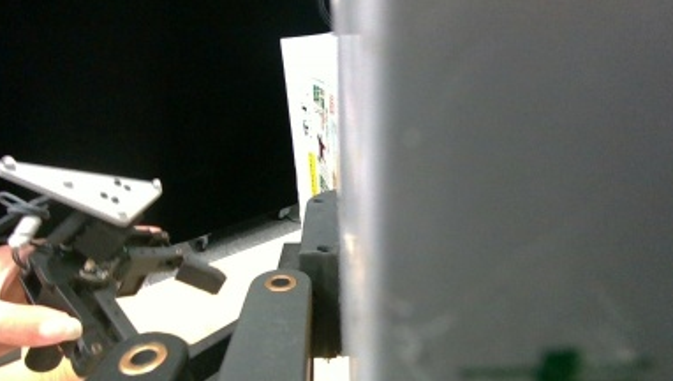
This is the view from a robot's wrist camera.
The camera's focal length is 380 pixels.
Input: For this photo, is pixel (x=25, y=274) or pixel (x=92, y=64) closer to the camera? Reply in plain English.
Output: That's pixel (x=25, y=274).
Input: For this photo, is pixel (x=240, y=212) or pixel (x=46, y=263) closer to the camera? Reply in plain English.
Output: That's pixel (x=46, y=263).
Input: For this photo, is pixel (x=249, y=263) or pixel (x=60, y=313) closer to the camera? Reply in plain English.
Output: That's pixel (x=60, y=313).
Input: Depth of pixel (x=30, y=90) from the viewer? Reply in plain English.
Output: Pixel (x=30, y=90) sits about 97.6 centimeters away.
Input: Measure pixel (x=92, y=64) to pixel (x=25, y=274), straight line. Reply in plain English.
Output: I get 99.7 centimeters.
Input: In three-dimensional space, how far apart are pixel (x=46, y=263) and pixel (x=60, y=313)? Reply in plain English.
Output: About 3.3 centimeters.
Input: Please give distance of pixel (x=249, y=263) from pixel (x=240, y=212). Reply in plain English.
Output: I get 106.6 centimeters.
